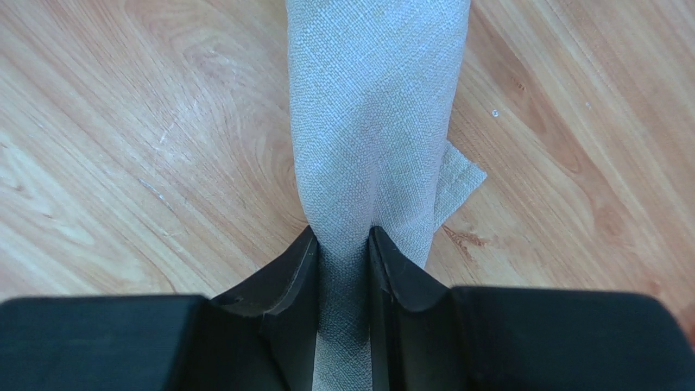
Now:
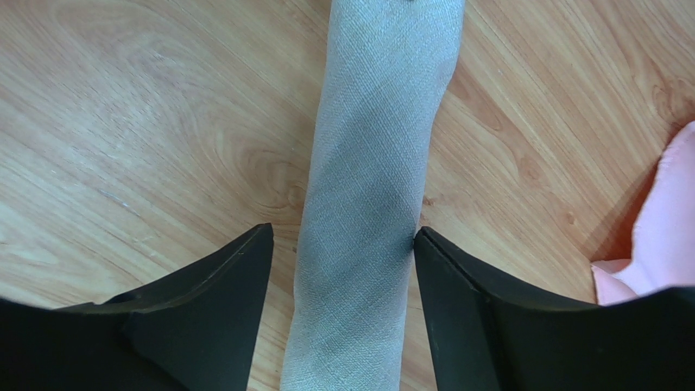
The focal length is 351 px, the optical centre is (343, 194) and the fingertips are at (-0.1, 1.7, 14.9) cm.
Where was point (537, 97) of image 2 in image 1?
[632, 139]
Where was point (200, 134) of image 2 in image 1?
[242, 136]
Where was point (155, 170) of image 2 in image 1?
[193, 167]
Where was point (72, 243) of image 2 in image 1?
[108, 226]
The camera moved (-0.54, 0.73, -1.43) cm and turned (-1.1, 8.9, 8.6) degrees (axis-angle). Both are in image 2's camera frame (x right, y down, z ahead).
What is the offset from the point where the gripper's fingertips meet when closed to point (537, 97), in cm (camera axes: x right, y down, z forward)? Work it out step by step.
In image 1: (632, 139)
Lens distortion: small
With the camera's turn undone = (632, 139) rotated by (1.1, -8.9, -8.6) degrees = (541, 103)
Shift in y = 103 - 97 = 6 px, too small to triangulate
Estimated depth: about 19.8 cm
Right of the camera: about 11.1 cm
Down from the camera: about -5.5 cm
Offset = (right, down, depth) - fingertips = (11.1, -5.5, 19.8) - (-0.1, 1.7, 14.9) = (11.2, -7.2, 4.9) cm
Would the fingertips close on that exact spot? no
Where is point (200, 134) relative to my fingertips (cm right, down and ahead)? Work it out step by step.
In image 1: (242, 136)
Lens distortion: small
With the camera's turn undone = (242, 136) rotated by (1.1, -8.9, -8.6) degrees = (171, 146)
Shift in x = 171 - 200 = -29 px
Pixels from centre = 171 - 343 = -172 px
Depth = (focal length * move right - pixels from centre * move ahead) / shift = (351 * (-0.54) - (-172) * (-1.43)) / (-29) = (-189.54 - 245.96) / (-29) = -435.5 / (-29) = 15.0 cm
Right of the camera = (x - centre x) * depth / focal length = (200 - 343) * 15.0 / 351 = -6.1 cm
Down from the camera = (y - centre y) * depth / focal length = (134 - 194) * 15.0 / 351 = -2.6 cm
Offset = (right, down, depth) - fingertips = (-6.1, -2.6, 15.0) - (-0.1, 1.7, 14.9) = (-6.0, -4.3, 0.1) cm
Would the fingertips close on that exact spot? no
